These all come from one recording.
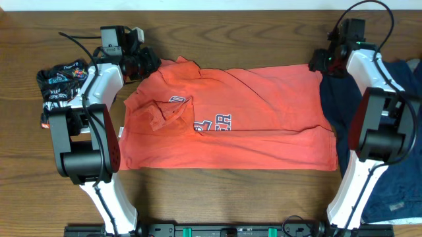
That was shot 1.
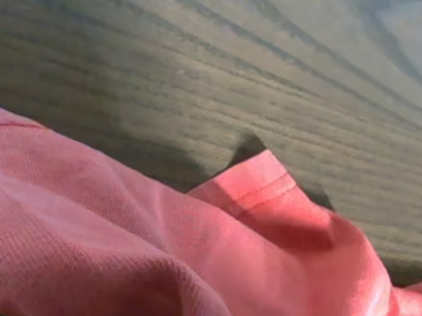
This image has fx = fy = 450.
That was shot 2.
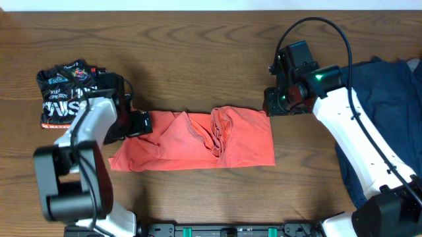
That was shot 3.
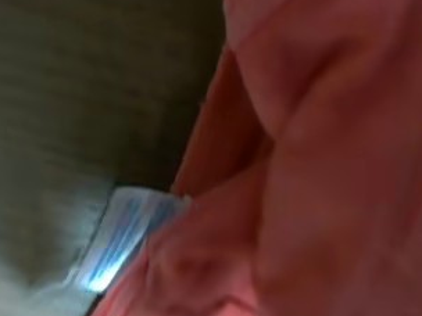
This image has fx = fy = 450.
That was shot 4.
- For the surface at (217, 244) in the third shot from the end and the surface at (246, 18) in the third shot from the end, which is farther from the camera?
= surface at (246, 18) in the third shot from the end
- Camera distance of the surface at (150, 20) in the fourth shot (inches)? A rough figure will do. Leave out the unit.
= 3
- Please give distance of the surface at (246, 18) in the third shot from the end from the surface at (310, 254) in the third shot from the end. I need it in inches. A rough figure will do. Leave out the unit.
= 4
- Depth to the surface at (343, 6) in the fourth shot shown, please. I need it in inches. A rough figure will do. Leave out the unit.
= 3
